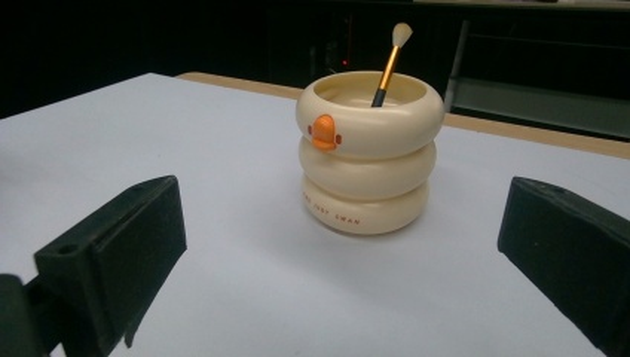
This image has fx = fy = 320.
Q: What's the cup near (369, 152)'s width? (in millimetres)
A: 96 millimetres
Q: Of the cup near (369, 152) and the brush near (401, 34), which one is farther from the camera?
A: the brush
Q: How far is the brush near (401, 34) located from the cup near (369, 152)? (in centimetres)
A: 10.8 centimetres
